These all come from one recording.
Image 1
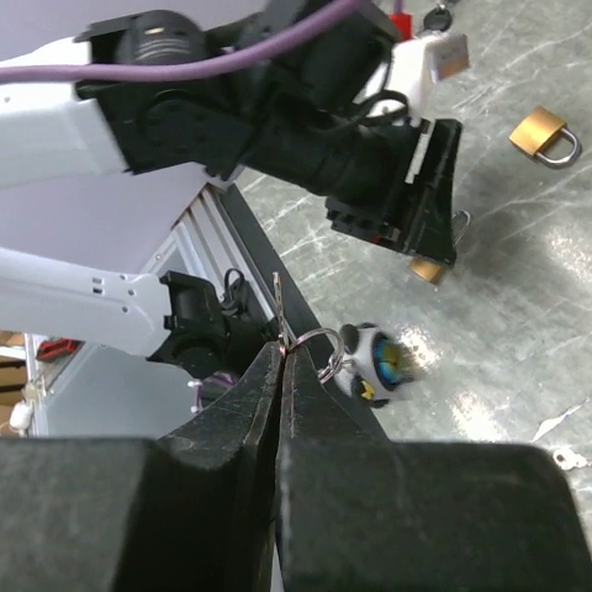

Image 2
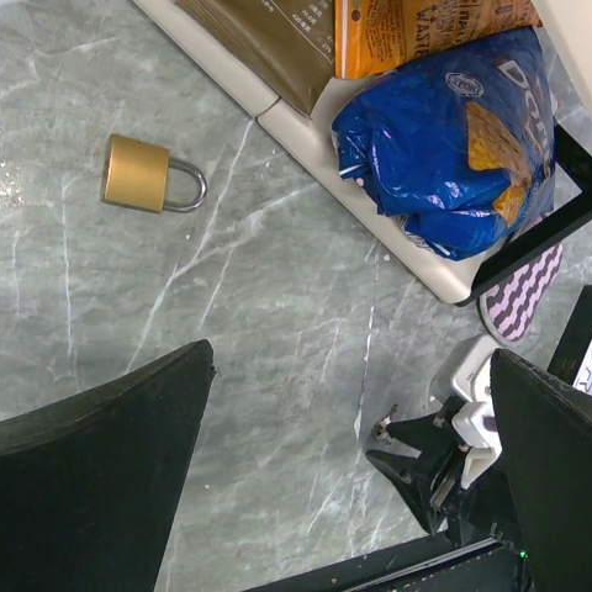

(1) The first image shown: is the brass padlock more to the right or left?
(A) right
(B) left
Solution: (A)
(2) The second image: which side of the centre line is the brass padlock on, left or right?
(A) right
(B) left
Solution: (B)
